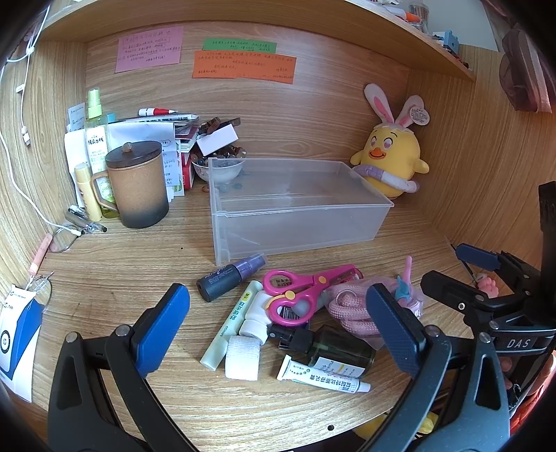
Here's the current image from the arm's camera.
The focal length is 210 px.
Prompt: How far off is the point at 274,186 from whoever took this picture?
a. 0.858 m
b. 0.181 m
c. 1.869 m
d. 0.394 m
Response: d. 0.394 m

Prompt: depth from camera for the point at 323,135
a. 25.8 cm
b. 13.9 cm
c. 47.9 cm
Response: c. 47.9 cm

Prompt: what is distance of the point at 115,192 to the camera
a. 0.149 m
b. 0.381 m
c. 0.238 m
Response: c. 0.238 m

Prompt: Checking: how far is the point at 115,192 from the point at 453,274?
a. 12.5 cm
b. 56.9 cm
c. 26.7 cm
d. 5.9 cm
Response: b. 56.9 cm

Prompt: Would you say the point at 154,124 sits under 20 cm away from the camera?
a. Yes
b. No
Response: b. No

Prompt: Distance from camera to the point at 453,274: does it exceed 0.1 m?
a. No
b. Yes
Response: b. Yes

